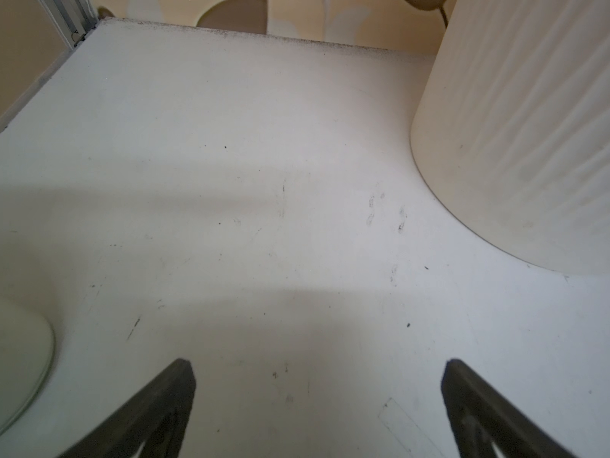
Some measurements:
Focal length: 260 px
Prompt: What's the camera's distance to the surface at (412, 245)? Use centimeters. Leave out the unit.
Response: 18.5

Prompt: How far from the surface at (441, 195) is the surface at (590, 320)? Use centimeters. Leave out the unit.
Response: 12.5

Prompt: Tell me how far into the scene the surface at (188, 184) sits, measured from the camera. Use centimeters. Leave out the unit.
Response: 20.0

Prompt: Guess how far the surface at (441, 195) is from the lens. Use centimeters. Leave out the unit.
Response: 20.3

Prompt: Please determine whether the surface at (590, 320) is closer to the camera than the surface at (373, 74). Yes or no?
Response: Yes.

